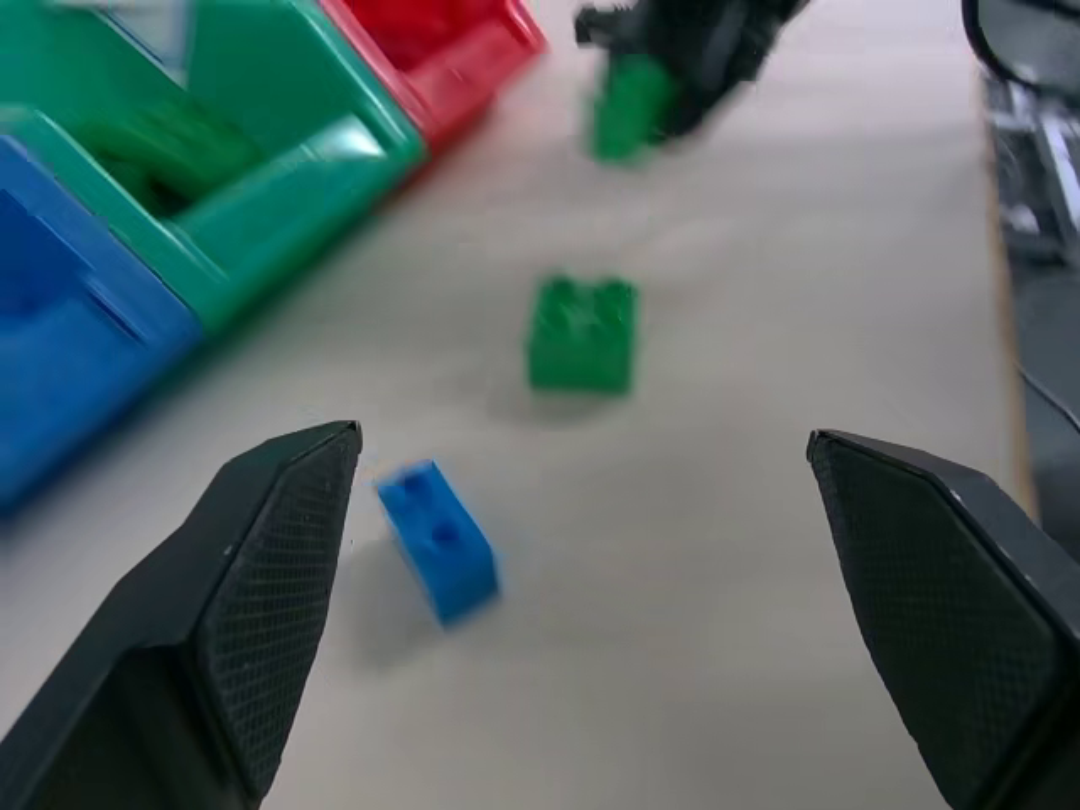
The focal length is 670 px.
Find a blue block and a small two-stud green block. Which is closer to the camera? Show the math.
Blue block: at (444, 544), depth ≈ 14.7 cm
Small two-stud green block: at (583, 321), depth ≈ 20.1 cm
Depths: 14.7 < 20.1
Answer: blue block
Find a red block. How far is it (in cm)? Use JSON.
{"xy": [444, 58], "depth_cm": 29.1}
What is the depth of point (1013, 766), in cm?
6.1
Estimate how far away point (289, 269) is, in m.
0.227
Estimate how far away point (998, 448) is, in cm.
18.0
